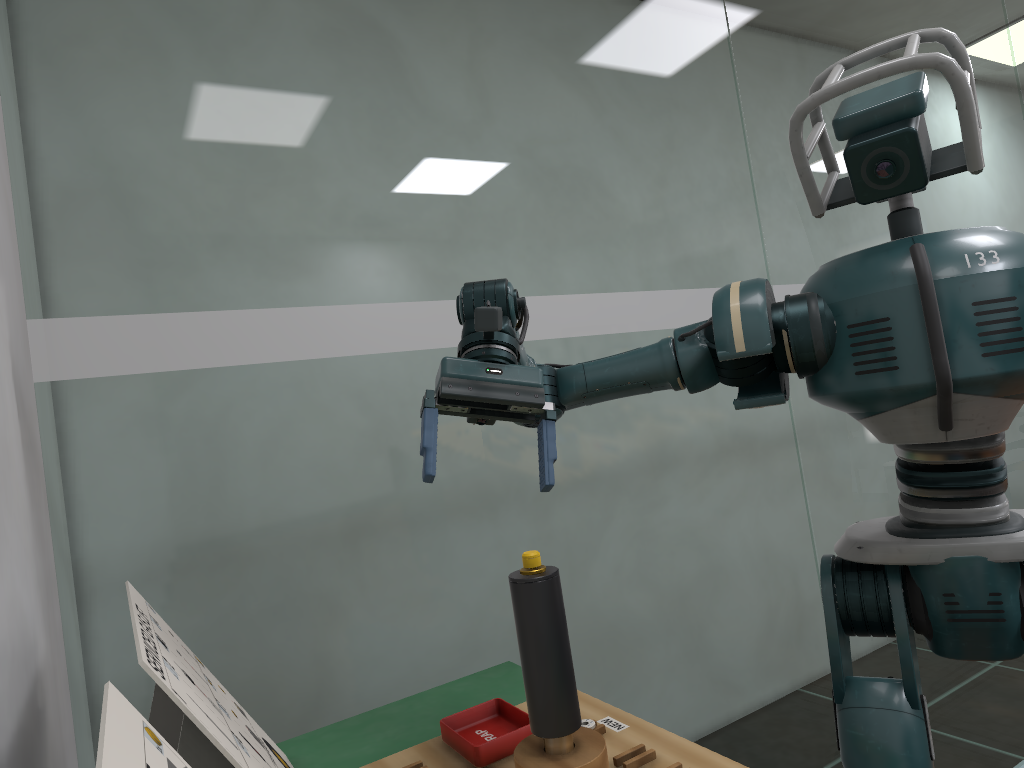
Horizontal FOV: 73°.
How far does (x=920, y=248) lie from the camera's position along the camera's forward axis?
81.8 cm

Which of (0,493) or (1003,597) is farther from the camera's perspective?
(1003,597)

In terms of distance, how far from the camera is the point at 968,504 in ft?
3.012

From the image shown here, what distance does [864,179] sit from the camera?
0.868 metres

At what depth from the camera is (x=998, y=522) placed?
909 millimetres

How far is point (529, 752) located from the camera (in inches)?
26.32

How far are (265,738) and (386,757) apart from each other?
0.145 metres

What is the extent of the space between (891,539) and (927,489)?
8.3 cm

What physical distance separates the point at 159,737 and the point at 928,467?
928 mm

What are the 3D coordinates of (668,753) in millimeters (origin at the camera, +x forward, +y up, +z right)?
(726, -386, 163)

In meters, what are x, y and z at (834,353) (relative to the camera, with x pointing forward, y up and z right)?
(0.893, 0.039, 0.415)

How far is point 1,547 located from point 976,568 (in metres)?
1.086

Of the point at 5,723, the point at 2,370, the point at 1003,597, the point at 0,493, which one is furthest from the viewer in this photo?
the point at 1003,597

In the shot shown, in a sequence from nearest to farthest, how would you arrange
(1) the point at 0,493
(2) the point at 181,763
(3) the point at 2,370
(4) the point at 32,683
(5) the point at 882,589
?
1. (2) the point at 181,763
2. (1) the point at 0,493
3. (4) the point at 32,683
4. (3) the point at 2,370
5. (5) the point at 882,589

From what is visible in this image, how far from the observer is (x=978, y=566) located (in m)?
0.879

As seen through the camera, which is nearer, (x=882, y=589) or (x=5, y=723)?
(x=5, y=723)

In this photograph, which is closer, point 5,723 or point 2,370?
point 5,723

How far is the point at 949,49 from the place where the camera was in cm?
89.3

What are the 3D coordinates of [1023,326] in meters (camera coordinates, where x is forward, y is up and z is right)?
(0.792, 0.066, 0.583)

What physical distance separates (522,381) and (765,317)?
364 millimetres

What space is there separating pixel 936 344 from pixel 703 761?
0.520 metres

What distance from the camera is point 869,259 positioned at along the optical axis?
2.854 ft

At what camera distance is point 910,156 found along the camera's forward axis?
832mm
